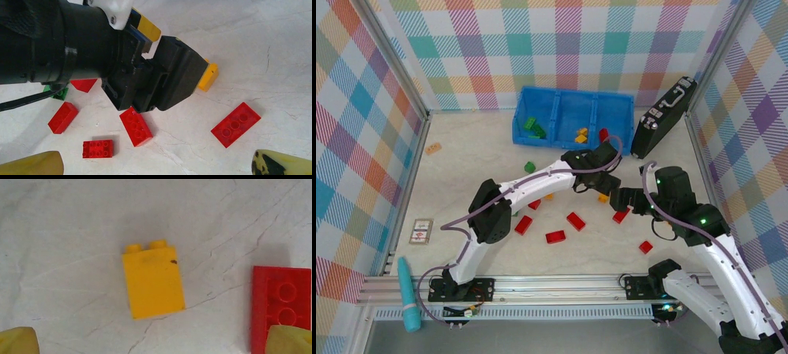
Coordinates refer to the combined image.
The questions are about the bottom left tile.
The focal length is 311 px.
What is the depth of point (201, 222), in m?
0.218
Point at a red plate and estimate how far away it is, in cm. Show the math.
Position in the image: (281, 307)
Edge pixels: (250, 317), (310, 318)
Span in the image = sqrt((310 - 250)**2 + (318 - 317)**2) = 60 px
Real span ~ 3.7 cm
Distance = focal length * real span / span in the image = 311 * 3.7 / 60 = 19.2 cm
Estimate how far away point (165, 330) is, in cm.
20.9
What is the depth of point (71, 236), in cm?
20.7
